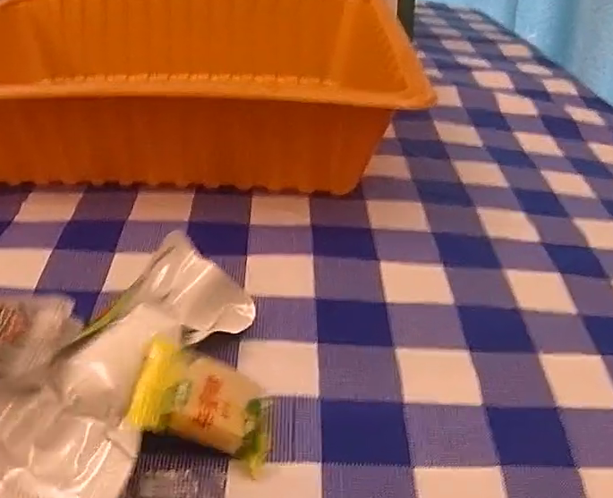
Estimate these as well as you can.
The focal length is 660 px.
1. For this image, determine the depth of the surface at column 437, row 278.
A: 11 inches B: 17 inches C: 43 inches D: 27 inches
A: 11 inches
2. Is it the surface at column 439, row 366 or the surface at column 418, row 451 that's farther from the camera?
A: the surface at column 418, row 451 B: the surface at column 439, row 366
B: the surface at column 439, row 366
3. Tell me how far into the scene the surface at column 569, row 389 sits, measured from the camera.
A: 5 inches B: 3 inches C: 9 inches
C: 9 inches
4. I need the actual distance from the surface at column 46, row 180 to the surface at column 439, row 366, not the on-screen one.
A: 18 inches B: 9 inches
B: 9 inches
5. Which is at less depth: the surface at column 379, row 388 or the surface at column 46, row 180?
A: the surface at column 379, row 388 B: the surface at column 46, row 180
A: the surface at column 379, row 388
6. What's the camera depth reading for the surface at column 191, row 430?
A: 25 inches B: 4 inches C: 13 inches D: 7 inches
D: 7 inches
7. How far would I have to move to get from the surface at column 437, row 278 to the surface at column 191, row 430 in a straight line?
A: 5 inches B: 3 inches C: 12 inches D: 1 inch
A: 5 inches
